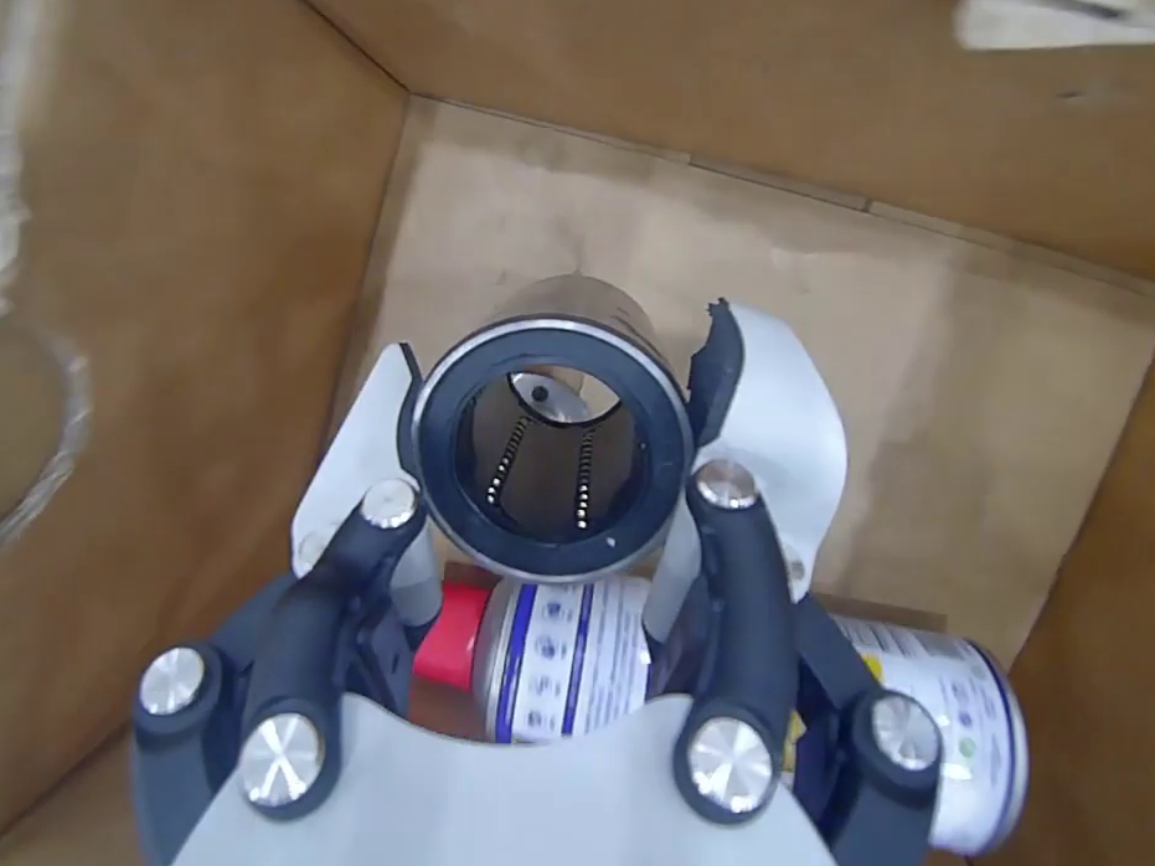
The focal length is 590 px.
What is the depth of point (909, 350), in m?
0.207
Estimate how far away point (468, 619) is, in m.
0.206
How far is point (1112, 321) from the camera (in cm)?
19.2
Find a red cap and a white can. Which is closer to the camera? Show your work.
Red cap: pixel (445, 655), depth ~ 20.3 cm
White can: pixel (947, 674), depth ~ 17.2 cm
Comparison: 17.2 < 20.3
Closer: white can
